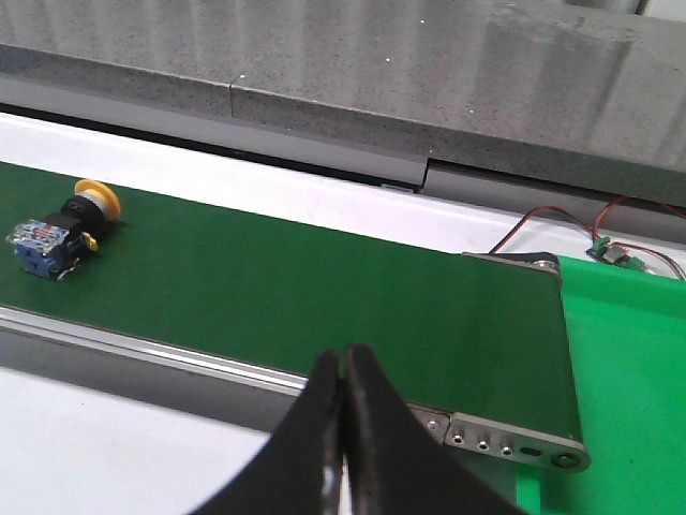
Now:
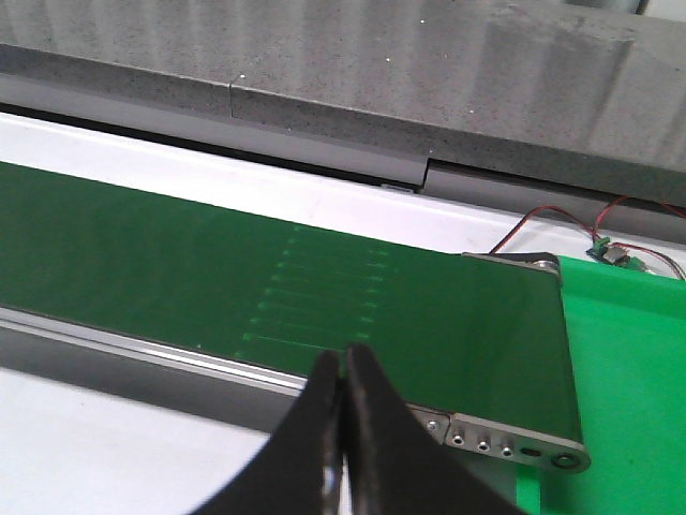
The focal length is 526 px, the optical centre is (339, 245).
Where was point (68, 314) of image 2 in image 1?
[69, 315]
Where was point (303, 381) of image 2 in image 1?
[304, 381]
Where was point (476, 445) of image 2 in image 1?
[476, 445]
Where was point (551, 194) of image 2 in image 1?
[551, 194]
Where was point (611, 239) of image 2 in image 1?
[611, 239]
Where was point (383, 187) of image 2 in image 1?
[383, 187]
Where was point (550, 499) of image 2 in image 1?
[549, 499]
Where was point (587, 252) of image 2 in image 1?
[587, 252]
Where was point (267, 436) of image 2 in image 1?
[267, 435]
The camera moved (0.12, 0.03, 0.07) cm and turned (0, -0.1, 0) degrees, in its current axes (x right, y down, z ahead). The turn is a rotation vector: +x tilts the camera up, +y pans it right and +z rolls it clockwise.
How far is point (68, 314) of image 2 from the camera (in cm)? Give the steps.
Same point in image 1: (69, 315)
Lens distortion: small
Corrected for the turn = (69, 315) rotated by (0, 0.1, 0) degrees = (70, 315)
Parallax in x = 70 - 68 = 2 px, too small to triangulate
Depth ≈ 34.7 cm
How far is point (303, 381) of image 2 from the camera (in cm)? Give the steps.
Same point in image 1: (304, 381)
Lens distortion: small
Corrected for the turn = (304, 381) rotated by (0, 0.1, 0) degrees = (305, 381)
Parallax in x = 305 - 303 = 2 px, too small to triangulate
Depth ≈ 32.7 cm
